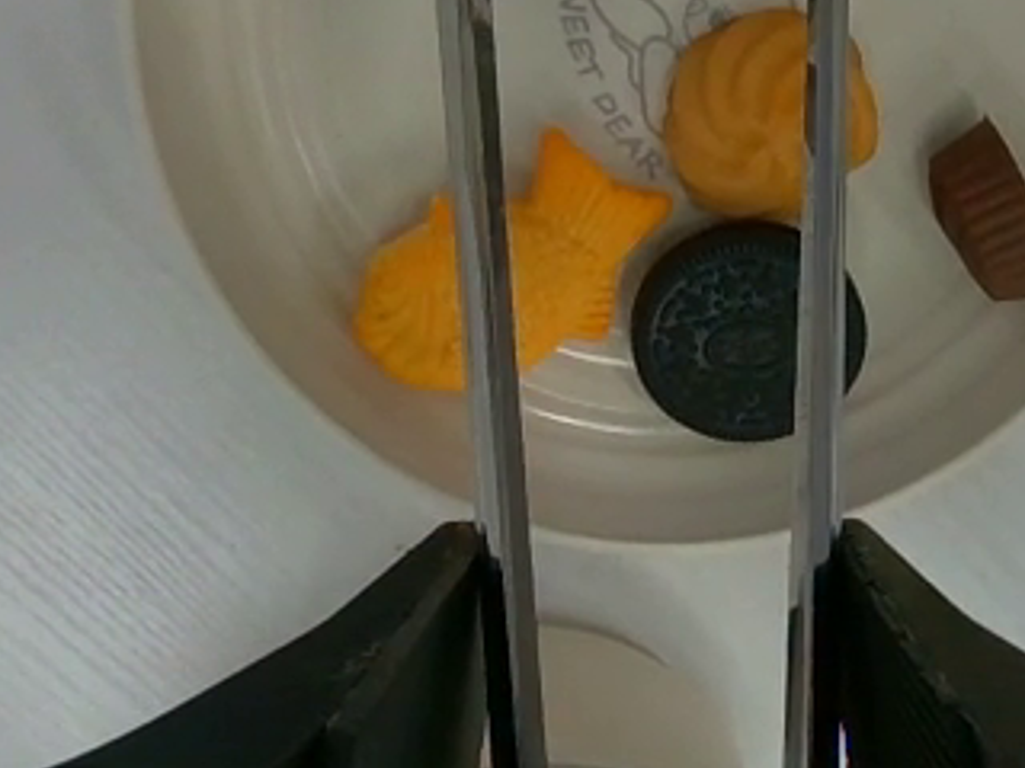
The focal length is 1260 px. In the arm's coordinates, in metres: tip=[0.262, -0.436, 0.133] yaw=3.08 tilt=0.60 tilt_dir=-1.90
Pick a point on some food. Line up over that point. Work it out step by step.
Food: pixel (581, 222)
Going straight down, the gripper lands at: (569, 342)
Error right in the picture ≈ 0.004 m
Error up in the picture ≈ 0.023 m
Picture right, in the arm's axes = (cos(yaw), sin(yaw)) = (cos(3.08), sin(3.08)) = (-0.998, 0.062)
Picture up, in the arm's axes = (-sin(yaw), cos(yaw)) = (-0.062, -0.998)
Move = error right × picture right + error up × picture up = 0.004 × (-0.998, 0.062) + 0.023 × (-0.062, -0.998) = (-0.005, -0.023) m
New position = tip + move = (0.262, -0.436) + (-0.005, -0.023) = (0.257, -0.459) m
Length of the move = √((-0.005)² + (-0.023)²) = 0.024 m
Lined up before moving (within 0.02 m)? 0.024 ≥ 0.02, so no
